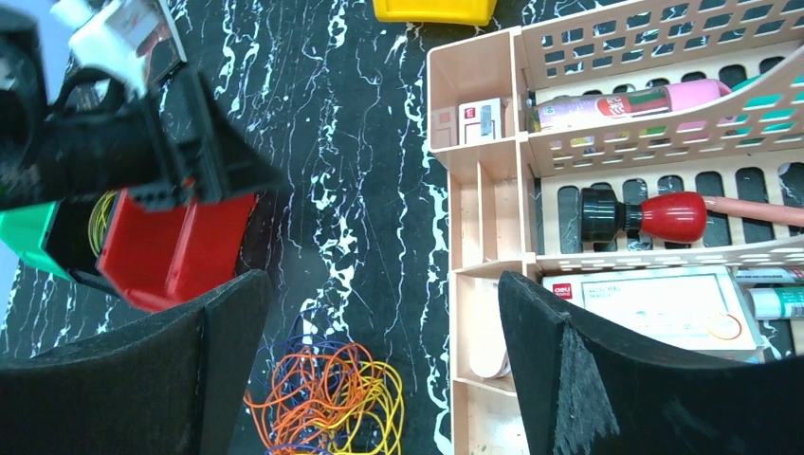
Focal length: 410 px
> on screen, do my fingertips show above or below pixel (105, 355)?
Above.
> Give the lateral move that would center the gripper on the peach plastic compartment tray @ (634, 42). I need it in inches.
Right by 6.9 inches.
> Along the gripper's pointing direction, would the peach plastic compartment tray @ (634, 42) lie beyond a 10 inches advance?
No.
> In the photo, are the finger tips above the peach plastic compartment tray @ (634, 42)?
No.
